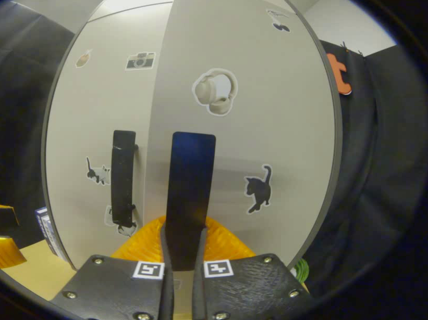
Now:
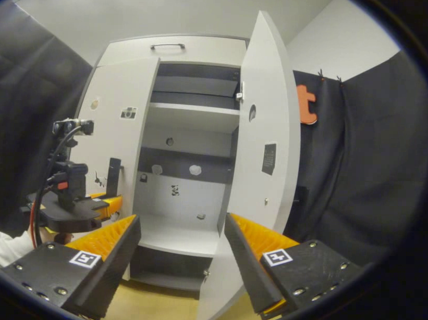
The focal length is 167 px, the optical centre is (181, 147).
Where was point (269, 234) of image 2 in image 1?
on the gripper
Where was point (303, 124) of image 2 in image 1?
[340, 94]
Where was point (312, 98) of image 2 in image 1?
[343, 67]
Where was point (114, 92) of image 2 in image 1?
[112, 38]
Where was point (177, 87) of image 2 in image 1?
hidden
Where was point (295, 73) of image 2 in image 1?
[321, 41]
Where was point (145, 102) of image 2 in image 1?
[162, 41]
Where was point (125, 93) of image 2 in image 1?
[129, 36]
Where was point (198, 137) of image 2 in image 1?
hidden
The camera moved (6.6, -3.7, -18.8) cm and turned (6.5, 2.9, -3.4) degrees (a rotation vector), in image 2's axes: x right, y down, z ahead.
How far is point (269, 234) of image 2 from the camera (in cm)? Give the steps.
In image 1: it moves with the camera, so can't triangulate
Estimated depth ~ 9.6 cm
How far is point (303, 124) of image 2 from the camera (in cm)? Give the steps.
In image 1: (340, 94)
Lens distortion: too large to triangulate
Estimated depth ~ 72.4 cm
